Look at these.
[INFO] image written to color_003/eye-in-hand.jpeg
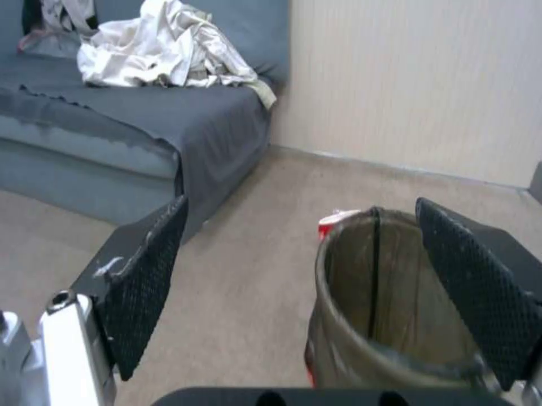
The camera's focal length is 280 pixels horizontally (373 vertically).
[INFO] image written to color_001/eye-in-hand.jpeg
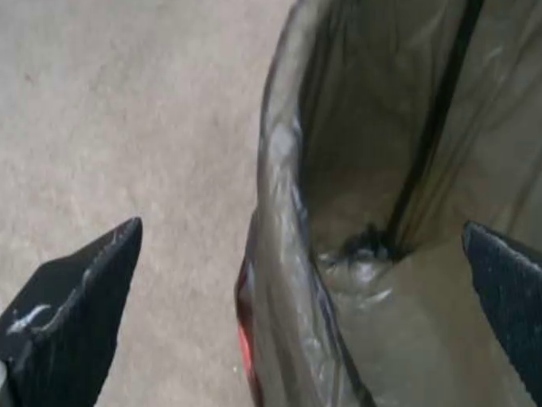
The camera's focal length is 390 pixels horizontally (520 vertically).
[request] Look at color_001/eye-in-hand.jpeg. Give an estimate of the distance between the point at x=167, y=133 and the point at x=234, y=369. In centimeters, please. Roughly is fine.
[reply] Approximately 19cm.
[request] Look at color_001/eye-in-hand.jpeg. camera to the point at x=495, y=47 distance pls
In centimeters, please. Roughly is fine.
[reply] It's about 23cm away.
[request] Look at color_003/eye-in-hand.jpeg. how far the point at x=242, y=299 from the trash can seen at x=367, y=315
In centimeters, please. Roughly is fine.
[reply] Just about 29cm.
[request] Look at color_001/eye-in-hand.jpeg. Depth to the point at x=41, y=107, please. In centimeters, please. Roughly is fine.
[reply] I'd say 39cm.
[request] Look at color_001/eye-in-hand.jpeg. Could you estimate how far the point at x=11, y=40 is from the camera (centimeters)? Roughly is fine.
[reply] I'd say 42cm.
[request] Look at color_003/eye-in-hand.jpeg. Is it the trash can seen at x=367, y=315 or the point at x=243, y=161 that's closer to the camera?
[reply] Should be the trash can seen at x=367, y=315.
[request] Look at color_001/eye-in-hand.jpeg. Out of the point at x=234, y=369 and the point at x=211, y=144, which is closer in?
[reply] The point at x=234, y=369, I think.
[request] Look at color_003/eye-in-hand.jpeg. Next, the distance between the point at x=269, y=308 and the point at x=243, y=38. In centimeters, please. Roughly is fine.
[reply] Somewhere around 85cm.
